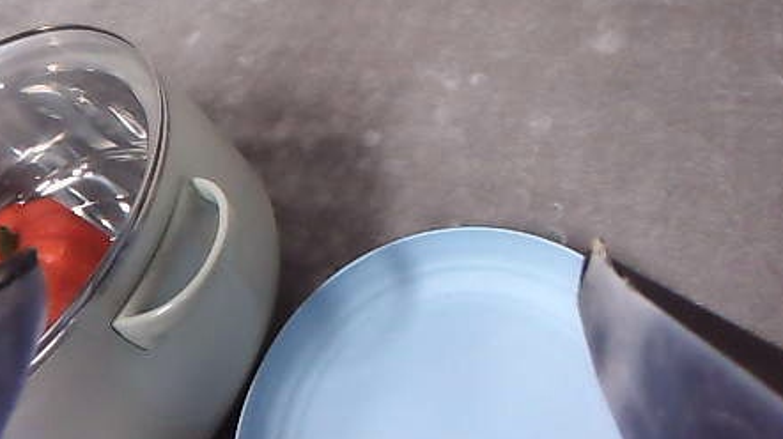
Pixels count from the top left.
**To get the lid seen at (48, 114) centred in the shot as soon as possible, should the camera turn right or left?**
left

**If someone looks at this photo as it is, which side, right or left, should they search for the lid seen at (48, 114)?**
left

